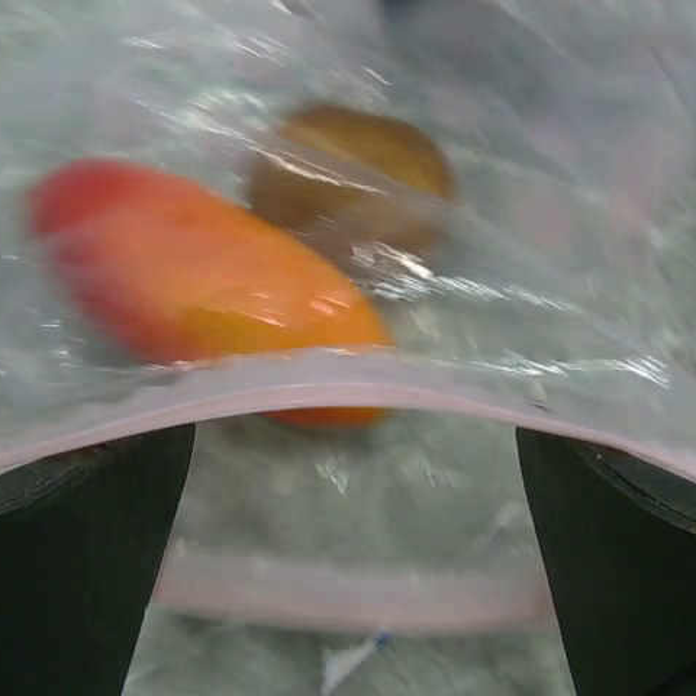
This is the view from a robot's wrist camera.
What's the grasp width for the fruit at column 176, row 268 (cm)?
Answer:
5.4
